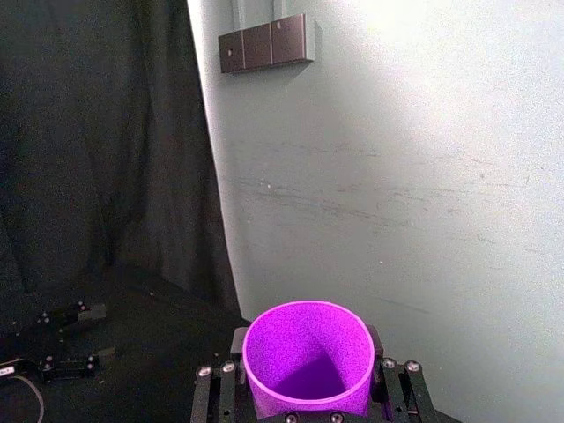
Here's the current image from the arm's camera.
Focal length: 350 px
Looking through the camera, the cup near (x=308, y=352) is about 15.7 centimeters away.
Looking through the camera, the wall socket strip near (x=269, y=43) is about 77.4 centimeters away.
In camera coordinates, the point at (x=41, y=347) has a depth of 39.9 centimeters.
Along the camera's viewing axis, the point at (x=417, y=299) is 73.1 centimeters out.
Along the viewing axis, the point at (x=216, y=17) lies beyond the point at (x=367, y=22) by 22.3 centimeters.
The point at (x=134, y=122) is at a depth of 88.0 centimeters.
